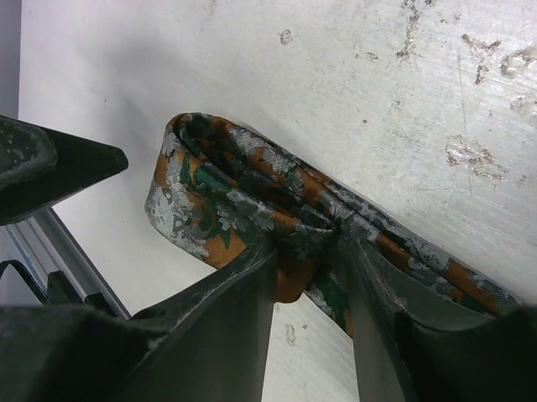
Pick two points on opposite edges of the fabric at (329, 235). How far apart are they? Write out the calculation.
Real size ≈ 5.3 cm
Endpoints: (290, 301), (354, 195)
Size in the image = √((354 - 290)² + (301 - 195)²) = 124 px
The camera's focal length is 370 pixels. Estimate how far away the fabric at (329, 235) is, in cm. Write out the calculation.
Depth = focal length × real size / size in the image = 370 × 5.3 / 124 = 15.8 cm
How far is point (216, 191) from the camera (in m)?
0.147
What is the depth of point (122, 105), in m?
0.265
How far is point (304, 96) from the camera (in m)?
0.165
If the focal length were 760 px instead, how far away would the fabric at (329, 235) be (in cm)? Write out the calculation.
Depth = focal length × real size / size in the image = 760 × 5.3 / 124 = 32.5 cm
